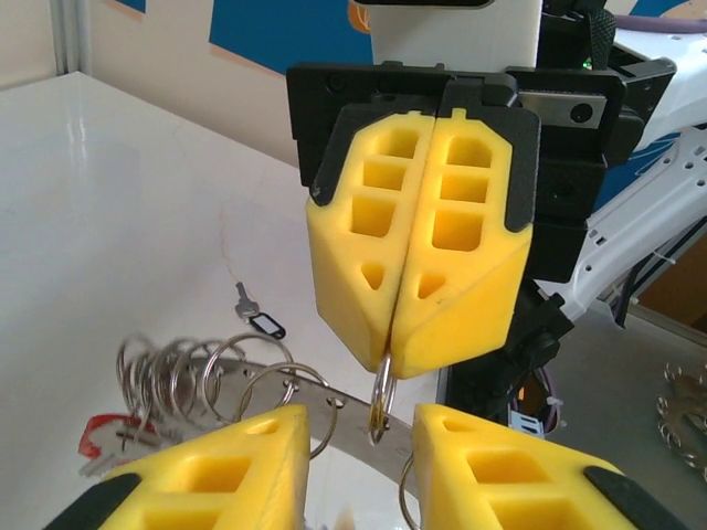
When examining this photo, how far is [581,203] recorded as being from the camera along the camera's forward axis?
0.138 m

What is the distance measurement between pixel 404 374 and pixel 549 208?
0.285 feet

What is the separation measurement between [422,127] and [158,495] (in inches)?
3.70

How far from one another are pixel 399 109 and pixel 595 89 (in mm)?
60

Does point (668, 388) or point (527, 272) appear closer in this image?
point (527, 272)

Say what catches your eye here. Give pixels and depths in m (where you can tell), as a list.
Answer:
- loose key [244, 296]: 0.481 m
- small ring [383, 389]
- white table [112, 199]: 0.530 m
- red tag [88, 444]
- keyring [336, 420]

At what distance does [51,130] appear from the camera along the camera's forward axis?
1.934 feet

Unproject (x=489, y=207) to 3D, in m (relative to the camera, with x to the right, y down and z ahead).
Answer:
(0.029, -0.012, 0.093)

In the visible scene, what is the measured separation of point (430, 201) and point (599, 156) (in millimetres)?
73

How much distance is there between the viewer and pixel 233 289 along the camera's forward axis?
0.486 meters

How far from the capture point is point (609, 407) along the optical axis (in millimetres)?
546

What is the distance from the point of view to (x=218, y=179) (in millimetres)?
634

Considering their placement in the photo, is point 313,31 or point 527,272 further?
point 313,31

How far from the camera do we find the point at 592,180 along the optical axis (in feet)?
0.437

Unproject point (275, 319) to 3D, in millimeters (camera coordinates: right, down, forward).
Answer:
(-85, 60, 473)

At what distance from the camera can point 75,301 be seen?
40.8 centimetres

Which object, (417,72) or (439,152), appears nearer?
(439,152)

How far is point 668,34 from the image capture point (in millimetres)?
267
